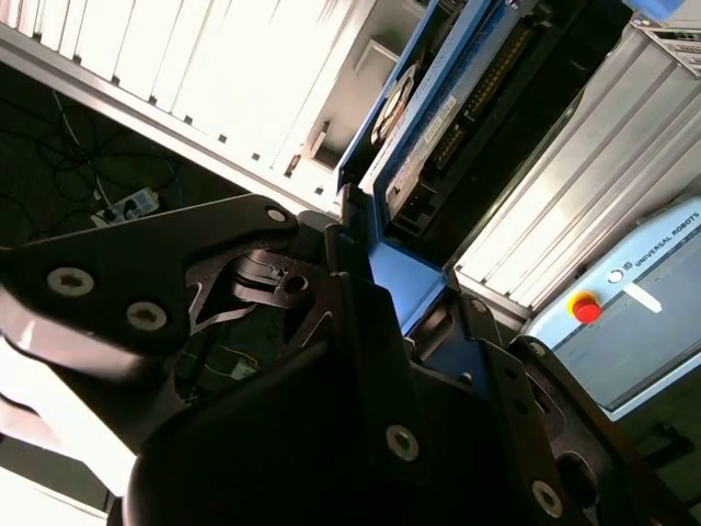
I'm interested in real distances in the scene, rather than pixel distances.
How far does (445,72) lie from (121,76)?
0.419 m

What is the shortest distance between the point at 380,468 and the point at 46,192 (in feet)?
5.359

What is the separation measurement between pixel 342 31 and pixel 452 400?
0.407 m

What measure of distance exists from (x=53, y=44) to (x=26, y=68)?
40 millimetres

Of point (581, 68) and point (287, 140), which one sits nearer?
point (581, 68)

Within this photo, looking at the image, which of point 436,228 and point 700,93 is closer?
point 436,228

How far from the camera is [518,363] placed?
0.104 meters

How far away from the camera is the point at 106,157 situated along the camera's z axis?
1309 mm

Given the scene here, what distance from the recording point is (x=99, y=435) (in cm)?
6.4

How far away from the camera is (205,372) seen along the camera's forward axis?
5.493 feet

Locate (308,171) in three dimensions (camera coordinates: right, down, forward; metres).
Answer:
(-0.045, -0.099, 0.483)

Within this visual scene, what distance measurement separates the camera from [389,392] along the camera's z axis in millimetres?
75

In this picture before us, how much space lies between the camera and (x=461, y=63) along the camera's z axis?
12.6cm

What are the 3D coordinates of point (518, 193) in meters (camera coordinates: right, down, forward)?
(0.192, -0.076, 0.489)

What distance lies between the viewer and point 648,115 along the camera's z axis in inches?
17.51

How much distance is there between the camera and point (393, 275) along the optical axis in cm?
13.2

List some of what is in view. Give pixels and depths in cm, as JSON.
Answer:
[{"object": "blue-framed disk", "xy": [423, 122], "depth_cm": 14.2}]

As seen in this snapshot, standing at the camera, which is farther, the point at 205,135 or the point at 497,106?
the point at 205,135
